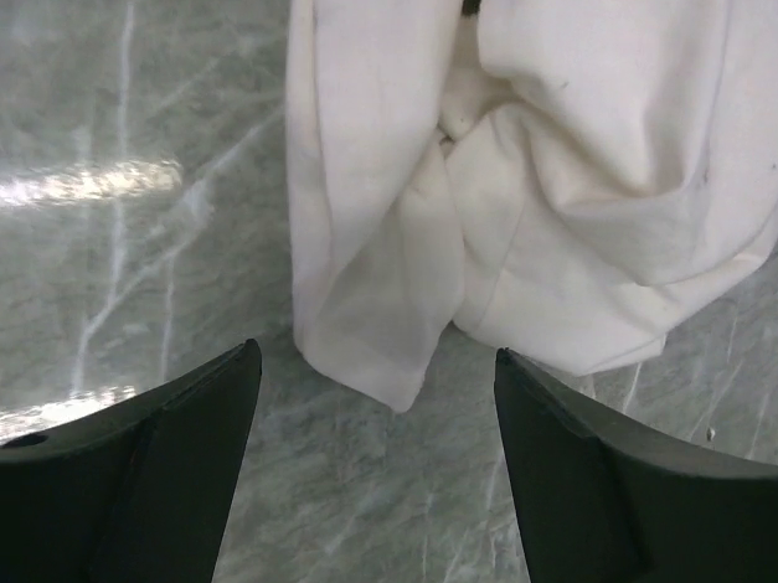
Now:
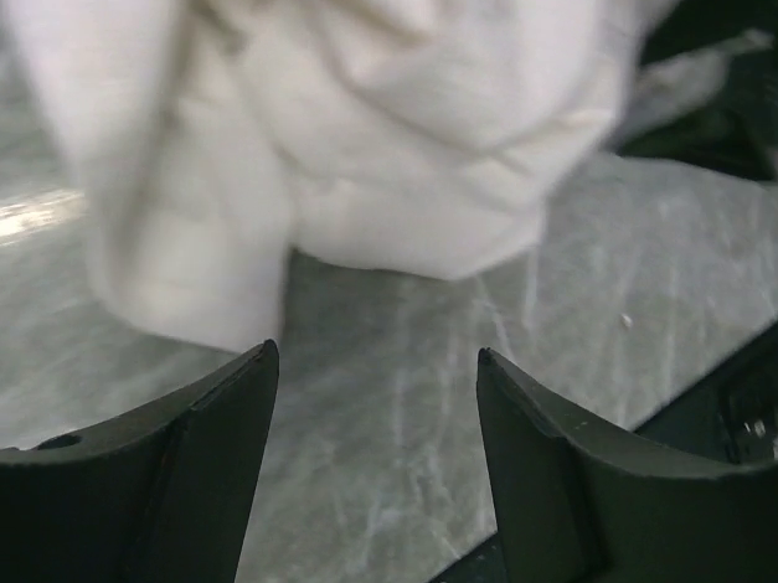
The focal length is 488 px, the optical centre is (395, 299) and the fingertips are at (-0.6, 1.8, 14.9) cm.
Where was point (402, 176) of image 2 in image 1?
[559, 278]
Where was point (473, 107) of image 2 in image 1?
[660, 252]
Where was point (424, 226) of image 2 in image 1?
[567, 325]
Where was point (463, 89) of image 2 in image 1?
[658, 238]
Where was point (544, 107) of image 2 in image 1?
[713, 258]
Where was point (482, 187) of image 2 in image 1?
[629, 303]
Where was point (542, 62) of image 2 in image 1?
[724, 223]
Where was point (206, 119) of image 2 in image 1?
[414, 207]
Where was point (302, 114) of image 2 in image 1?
[487, 210]
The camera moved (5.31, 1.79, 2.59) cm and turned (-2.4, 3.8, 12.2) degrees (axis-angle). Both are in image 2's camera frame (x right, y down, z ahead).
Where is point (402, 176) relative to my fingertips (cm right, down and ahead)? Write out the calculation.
Match in image 1: (559, 278)
Lens distortion: small
With the camera's turn undone = (559, 278) rotated by (2.4, -3.8, -12.2) degrees = (514, 228)
Disparity in x = 514 − 402 = 112 px
Pixels from centre = 514 − 395 = 119 px
Depth = (focal length × move right − pixels from centre × move ahead) / disparity = (488 × 5.31 − 119 × 2.59) / 112 = (2591.28 − 308.21) / 112 = 2283.07 / 112 = 20.4 cm
Right of the camera = (x − centre x) × depth / focal length = (402 − 395) × 20.4 / 488 = 0.3 cm
Down from the camera = (y − centre y) × depth / focal length = (176 − 299) × 20.4 / 488 = -5.1 cm
Offset = (right, down, depth) − fingertips = (0.3, -5.1, 20.4) − (-0.6, 1.8, 14.9) = (0.9, -6.9, 5.5) cm
Is that point where the fingertips would close? no
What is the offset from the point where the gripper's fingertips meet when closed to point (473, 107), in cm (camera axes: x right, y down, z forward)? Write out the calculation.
Match in image 1: (660, 252)
Lens distortion: small
With the camera's turn undone = (660, 252) rotated by (2.4, -3.8, -12.2) degrees = (604, 183)
Disparity in x = 604 − 473 = 131 px
Pixels from centre = 604 − 395 = 209 px
Depth = (focal length × move right − pixels from centre × move ahead) / disparity = (488 × 5.31 − 209 × 2.59) / 131 = (2591.28 − 541.31) / 131 = 2049.97 / 131 = 15.6 cm
Right of the camera = (x − centre x) × depth / focal length = (473 − 395) × 15.6 / 488 = 2.5 cm
Down from the camera = (y − centre y) × depth / focal length = (107 − 299) × 15.6 / 488 = -6.1 cm
Offset = (right, down, depth) − fingertips = (2.5, -6.1, 15.6) − (-0.6, 1.8, 14.9) = (3.1, -7.9, 0.7) cm
Is that point where the fingertips would close? no
